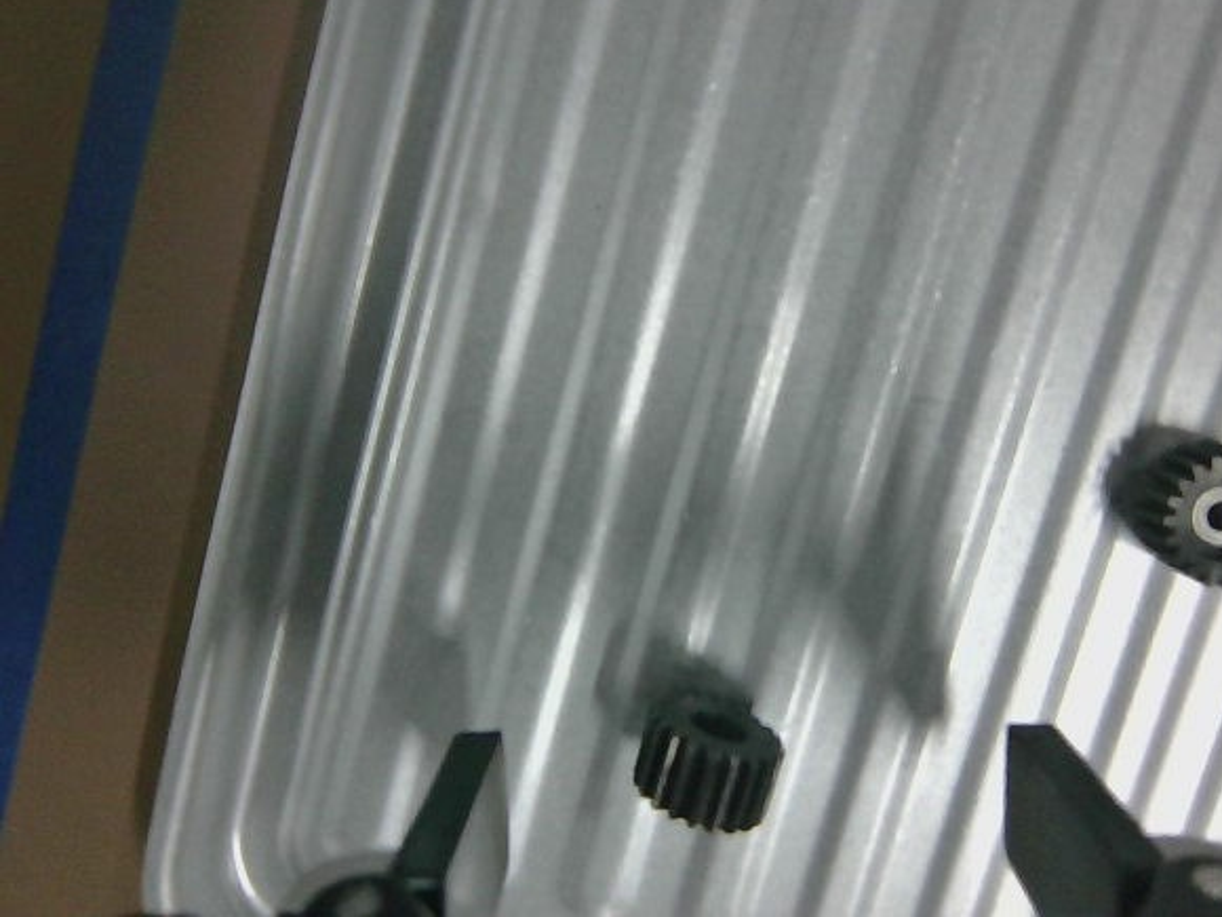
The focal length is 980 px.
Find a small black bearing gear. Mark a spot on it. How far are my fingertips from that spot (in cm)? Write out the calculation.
Where the fingertips would meet: pixel (750, 764), depth ≈ 16.0 cm
Small black bearing gear: pixel (708, 759), depth ≈ 14.3 cm
Forward = object depth - fingertip depth = 14.3 - 16.0 = -1.7 cm
Right of the fingertips ≈ -0.7 cm
Down from the fingertips ≈ -0.7 cm
Total distance = √(forward² + right² + down²) = √((-1.7)² + (-0.7)² + (-0.7)²) = 2.0 cm
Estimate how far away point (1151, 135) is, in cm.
15.1
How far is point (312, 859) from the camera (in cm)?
16.2
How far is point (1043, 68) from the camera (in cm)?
15.0
